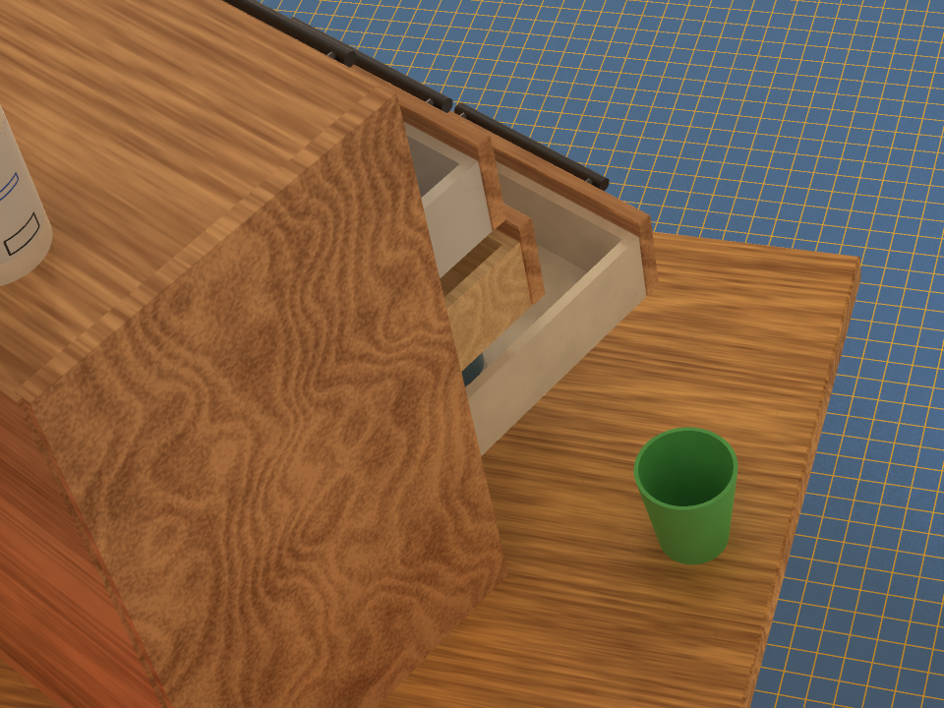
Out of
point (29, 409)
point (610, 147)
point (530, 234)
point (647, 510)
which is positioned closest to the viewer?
point (29, 409)

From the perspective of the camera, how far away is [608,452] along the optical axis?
1620mm

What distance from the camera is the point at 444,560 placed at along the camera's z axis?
148.5 centimetres

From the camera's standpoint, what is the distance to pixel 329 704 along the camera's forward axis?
57.33 inches

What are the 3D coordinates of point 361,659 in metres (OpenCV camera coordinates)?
(-0.074, 0.203, 1.460)

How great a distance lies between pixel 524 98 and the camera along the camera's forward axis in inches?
116.25

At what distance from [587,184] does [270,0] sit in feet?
5.591

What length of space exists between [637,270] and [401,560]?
0.276 meters

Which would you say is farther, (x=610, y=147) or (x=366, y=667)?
(x=610, y=147)

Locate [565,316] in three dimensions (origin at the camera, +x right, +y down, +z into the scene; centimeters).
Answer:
(6.4, -2.6, 150.3)

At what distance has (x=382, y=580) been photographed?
4.708 feet

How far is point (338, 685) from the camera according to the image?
1454mm

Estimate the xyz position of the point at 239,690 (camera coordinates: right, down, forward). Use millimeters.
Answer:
(-145, 210, 1366)

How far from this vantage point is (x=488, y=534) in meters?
1.513

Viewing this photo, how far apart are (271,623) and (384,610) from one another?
0.382 feet

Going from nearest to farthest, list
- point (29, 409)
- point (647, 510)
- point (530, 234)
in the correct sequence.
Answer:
point (29, 409) → point (530, 234) → point (647, 510)

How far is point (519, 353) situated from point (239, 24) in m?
0.328

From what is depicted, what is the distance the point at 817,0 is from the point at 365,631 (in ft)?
5.807

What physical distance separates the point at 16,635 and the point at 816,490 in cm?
119.9

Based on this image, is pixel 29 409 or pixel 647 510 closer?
pixel 29 409

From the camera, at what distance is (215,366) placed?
3.940 ft

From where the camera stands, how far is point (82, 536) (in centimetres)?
119.1

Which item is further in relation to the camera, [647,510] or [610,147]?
[610,147]
